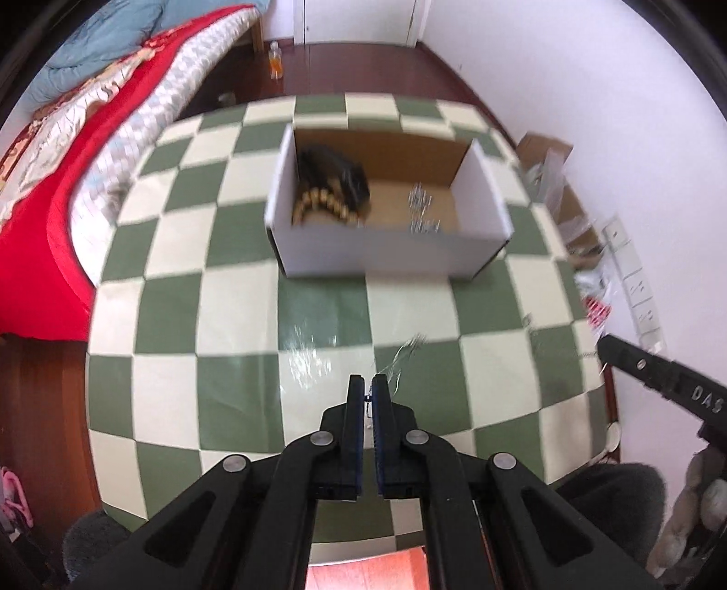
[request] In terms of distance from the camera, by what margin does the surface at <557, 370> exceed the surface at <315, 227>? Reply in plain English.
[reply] The depth of the surface at <557, 370> minus the depth of the surface at <315, 227> comes out to 4.9 centimeters.
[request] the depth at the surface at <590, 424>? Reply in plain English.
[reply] The scene depth at the surface at <590, 424> is 20.6 centimeters.
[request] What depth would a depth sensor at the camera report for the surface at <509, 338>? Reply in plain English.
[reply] Seen from the camera, the surface at <509, 338> lies at a depth of 23.4 centimeters.
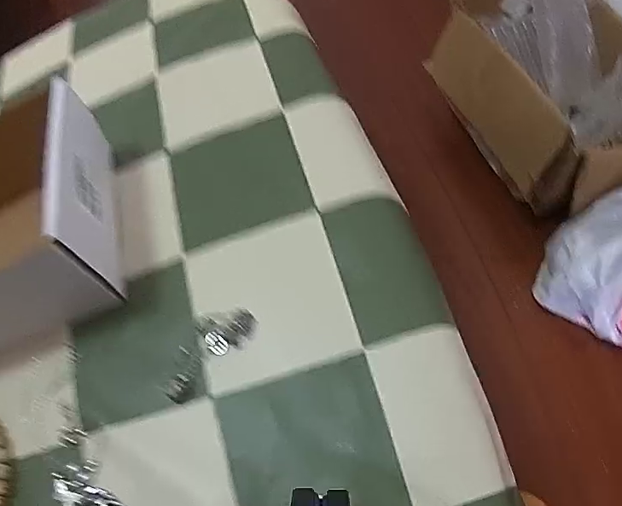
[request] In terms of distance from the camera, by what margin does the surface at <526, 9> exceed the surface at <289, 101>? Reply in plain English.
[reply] The depth of the surface at <526, 9> minus the depth of the surface at <289, 101> comes out to 42.1 centimeters.
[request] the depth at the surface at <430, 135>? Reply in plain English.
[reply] The scene depth at the surface at <430, 135> is 85.0 centimeters.
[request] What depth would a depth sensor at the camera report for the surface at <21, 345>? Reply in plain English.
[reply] Seen from the camera, the surface at <21, 345> lies at a depth of 27.2 centimeters.
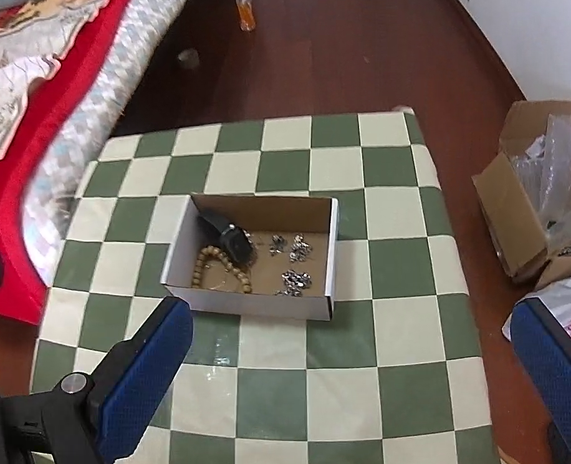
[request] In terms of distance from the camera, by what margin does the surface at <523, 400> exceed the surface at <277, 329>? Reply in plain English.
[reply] The depth of the surface at <523, 400> minus the depth of the surface at <277, 329> comes out to 25.6 centimeters.
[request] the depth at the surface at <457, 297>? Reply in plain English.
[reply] The scene depth at the surface at <457, 297> is 41.1 centimeters.
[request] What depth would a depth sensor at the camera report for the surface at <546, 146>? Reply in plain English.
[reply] Seen from the camera, the surface at <546, 146> lies at a depth of 78.9 centimeters.
